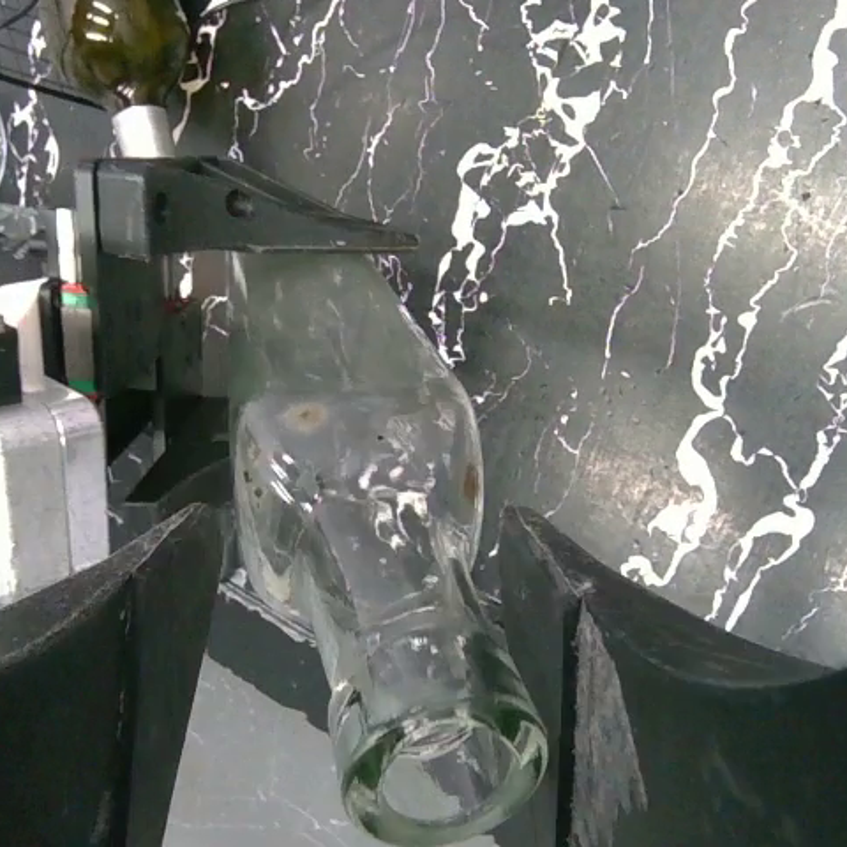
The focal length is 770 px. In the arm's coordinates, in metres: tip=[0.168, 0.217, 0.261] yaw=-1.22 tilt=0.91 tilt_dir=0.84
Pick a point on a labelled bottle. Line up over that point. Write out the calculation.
Labelled bottle: pixel (353, 422)
Where the gripper would land: (381, 512)
Gap right in the picture ≈ -0.016 m
Gap up in the picture ≈ 0.017 m
Picture right, in the arm's axes = (cos(yaw), sin(yaw)) = (cos(-1.22), sin(-1.22)) = (0.344, -0.939)
Picture up, in the arm's axes = (-sin(yaw), cos(yaw)) = (0.939, 0.344)
Move = gap right · picture right + gap up · picture up = -0.016 · (0.344, -0.939) + 0.017 · (0.939, 0.344) = (0.010, 0.021) m
Goal = tip + move = (0.168, 0.217) + (0.010, 0.021) = (0.178, 0.238) m
Distance to move = √(0.010² + 0.021²) = 0.023 m
Lined up already (within 0.02 m)? 0.023 ≥ 0.02, so no
